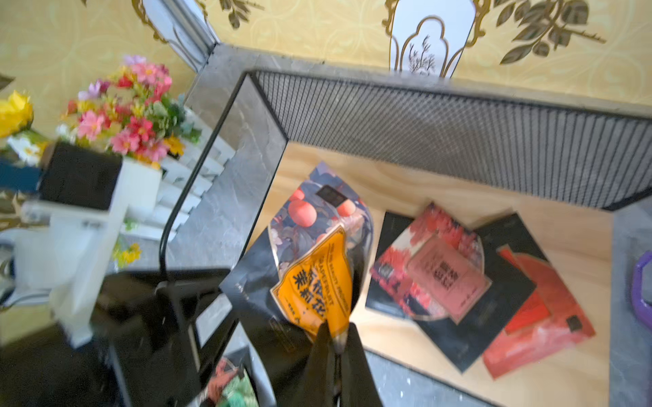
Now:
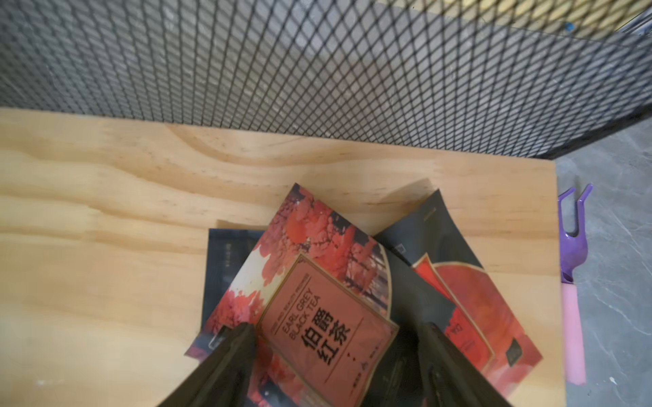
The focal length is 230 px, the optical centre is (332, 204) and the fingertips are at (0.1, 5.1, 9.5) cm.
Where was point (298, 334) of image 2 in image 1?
[430, 271]
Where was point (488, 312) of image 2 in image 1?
[552, 290]
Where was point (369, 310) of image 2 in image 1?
[471, 268]
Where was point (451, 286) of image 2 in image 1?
[525, 268]
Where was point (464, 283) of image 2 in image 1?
[535, 268]
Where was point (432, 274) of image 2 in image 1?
[511, 257]
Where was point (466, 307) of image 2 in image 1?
[535, 282]
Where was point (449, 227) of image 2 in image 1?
[526, 236]
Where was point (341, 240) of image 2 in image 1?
[455, 231]
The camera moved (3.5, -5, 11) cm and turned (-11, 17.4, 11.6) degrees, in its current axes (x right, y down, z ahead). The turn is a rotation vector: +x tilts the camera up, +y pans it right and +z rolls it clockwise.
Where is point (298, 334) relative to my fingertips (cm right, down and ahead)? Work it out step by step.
Same point in image 1: (430, 271)
Lens distortion: small
With the camera's turn undone = (430, 271) rotated by (11, -17.4, -11.6) degrees = (359, 210)
Parallax in y = 210 - 334 = -124 px
Pixels from centre = 210 - 204 = 6 px
Depth = (focal length × move down - pixels from centre × move ahead) / parallax = (230 × (-5) - 6 × 11) / (-124) = (-1150 - 66) / (-124) = -1216 / (-124) = 9.8 cm
Right of the camera ≈ -1.5 cm
Down from the camera ≈ 5.2 cm
From the fingertips = (right, down, depth) - fingertips = (-1.5, 5.2, 9.8) - (0.1, 5.1, 9.5) = (-1.6, 0.1, 0.3) cm
Between the fingers? yes
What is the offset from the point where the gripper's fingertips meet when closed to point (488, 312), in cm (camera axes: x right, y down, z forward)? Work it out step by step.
Same point in image 1: (552, 290)
Lens distortion: small
With the camera's turn undone = (552, 290) rotated by (11, -17.4, -11.6) degrees = (447, 202)
Parallax in y = 202 - 312 = -110 px
Pixels from centre = 202 - 204 = -2 px
Depth = (focal length × move down - pixels from centre × move ahead) / parallax = (230 × (-5) - (-2) × 11) / (-110) = (-1150 - (-22)) / (-110) = -1128 / (-110) = 10.3 cm
Right of the camera ≈ 7.0 cm
Down from the camera ≈ 4.5 cm
From the fingertips = (right, down, depth) - fingertips = (7.0, 4.5, 10.3) - (0.1, 5.1, 9.5) = (6.9, -0.6, 0.8) cm
Between the fingers? no
